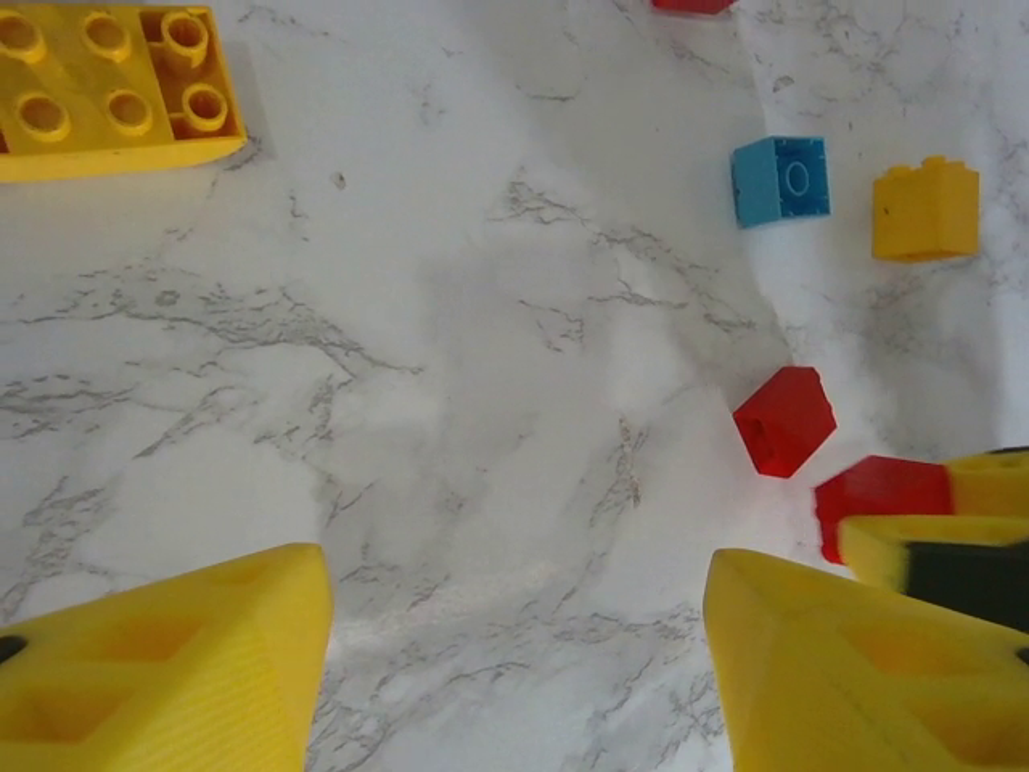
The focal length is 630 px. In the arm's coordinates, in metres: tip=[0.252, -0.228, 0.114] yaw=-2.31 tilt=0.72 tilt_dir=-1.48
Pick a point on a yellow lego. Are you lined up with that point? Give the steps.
Yellow lego: at (926, 208)
Where the gripper would land if lowered straight down: (341, 479)
Error right in the image: about 0.255 m
Error up in the image: about 0.109 m
Image right, in the arm's axes = (cos(yaw), sin(yaw)) = (cos(-2.31), sin(-2.31)) = (-0.674, -0.739)
Image up, in the arm's axes = (-sin(yaw), cos(yaw)) = (0.739, -0.674)
Move = error right * image right + error up * image up = 0.255 * (-0.674, -0.739) + 0.109 * (0.739, -0.674) = (-0.091, -0.262) m
Goal = tip + move = (0.252, -0.228) + (-0.091, -0.262) = (0.161, -0.490) m
Distance to move = sqrt((-0.091)^2 + (-0.262)^2) = 0.277 m
Lined up (within 0.02 m)? 0.277 >= 0.02, so no
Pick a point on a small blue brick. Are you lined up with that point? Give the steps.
Small blue brick: at (780, 176)
Where the gripper would land if lowered straight down: (341, 479)
Error right in the image: about 0.162 m
Error up in the image: about 0.110 m
Image right, in the arm's axes = (cos(yaw), sin(yaw)) = (cos(-2.31), sin(-2.31)) = (-0.674, -0.739)
Image up, in the arm's axes = (-sin(yaw), cos(yaw)) = (0.739, -0.674)
Move = error right * image right + error up * image up = 0.162 * (-0.674, -0.739) + 0.110 * (0.739, -0.674) = (-0.028, -0.194) m
Goal = tip + move = (0.252, -0.228) + (-0.028, -0.194) = (0.224, -0.422) m
Distance to move = sqrt((-0.028)^2 + (-0.194)^2) = 0.196 m
Lined up (within 0.02 m)? 0.196 >= 0.02, so no
